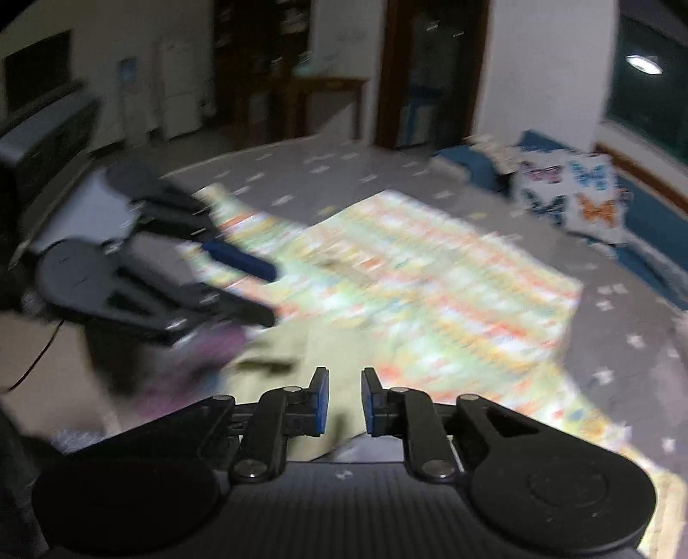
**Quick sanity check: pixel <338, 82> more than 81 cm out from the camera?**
yes

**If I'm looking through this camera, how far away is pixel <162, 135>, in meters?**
3.427 m

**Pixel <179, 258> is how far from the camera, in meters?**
0.350 m

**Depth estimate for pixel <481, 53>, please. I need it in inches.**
57.0 in

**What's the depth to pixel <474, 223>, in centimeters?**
46.9 cm

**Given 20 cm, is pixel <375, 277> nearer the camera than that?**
no

